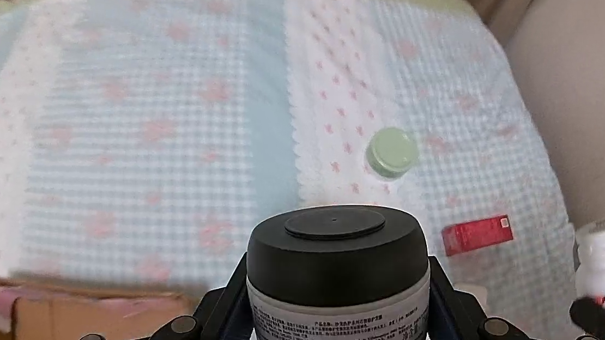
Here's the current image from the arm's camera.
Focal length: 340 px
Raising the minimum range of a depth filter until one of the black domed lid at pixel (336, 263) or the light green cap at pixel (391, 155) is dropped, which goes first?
The black domed lid.
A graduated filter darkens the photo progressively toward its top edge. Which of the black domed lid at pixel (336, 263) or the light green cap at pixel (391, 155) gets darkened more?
The light green cap.
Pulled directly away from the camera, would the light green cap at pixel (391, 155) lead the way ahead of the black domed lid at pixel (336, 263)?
Yes.
